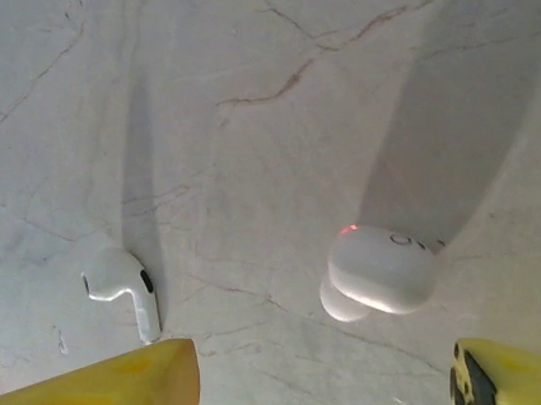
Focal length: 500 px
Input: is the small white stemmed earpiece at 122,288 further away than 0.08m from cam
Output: yes
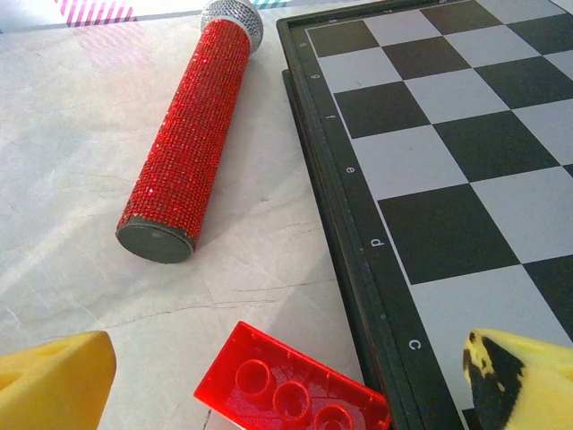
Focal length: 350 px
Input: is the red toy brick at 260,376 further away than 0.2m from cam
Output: no
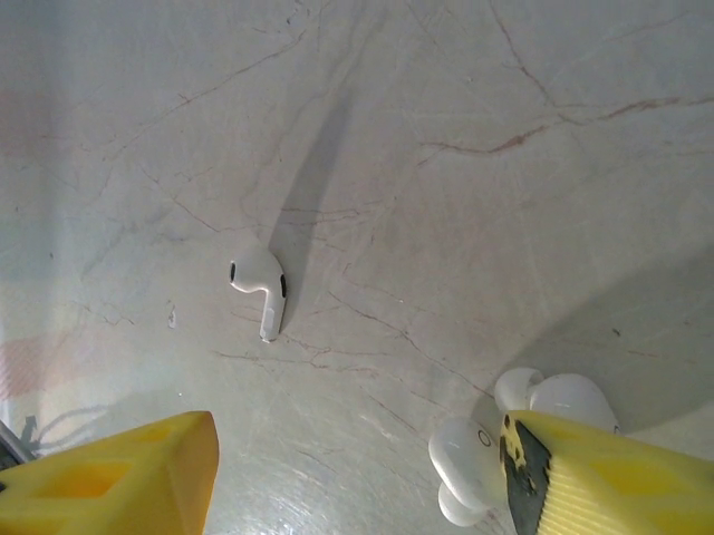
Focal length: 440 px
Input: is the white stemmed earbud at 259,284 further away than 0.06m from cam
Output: yes
